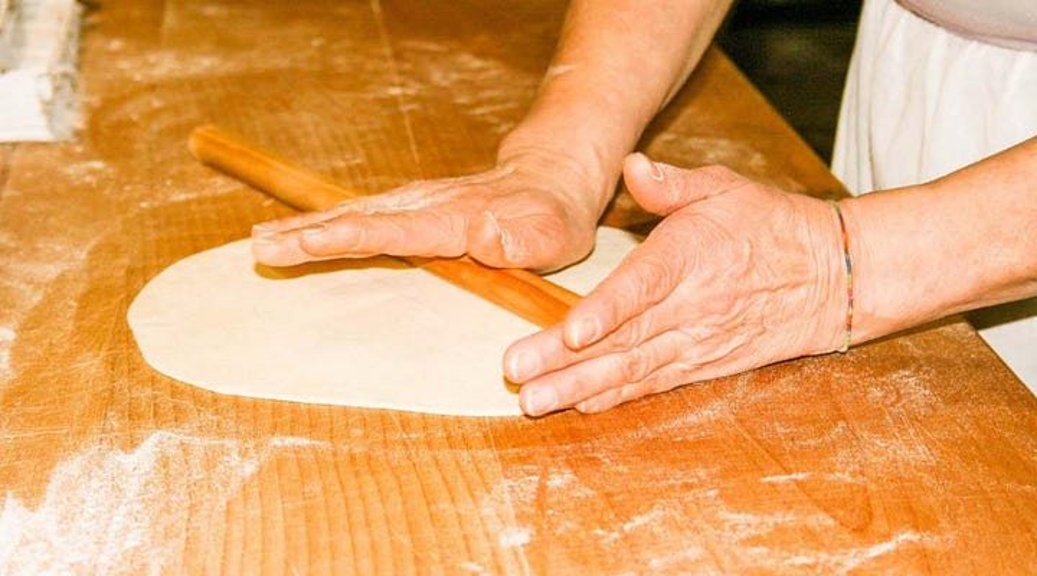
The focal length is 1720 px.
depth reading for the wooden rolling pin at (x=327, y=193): 37.2 inches
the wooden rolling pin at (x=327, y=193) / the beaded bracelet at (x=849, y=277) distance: 11.5 inches
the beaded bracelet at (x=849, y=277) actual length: 2.8 inches
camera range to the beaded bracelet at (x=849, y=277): 32.5 inches
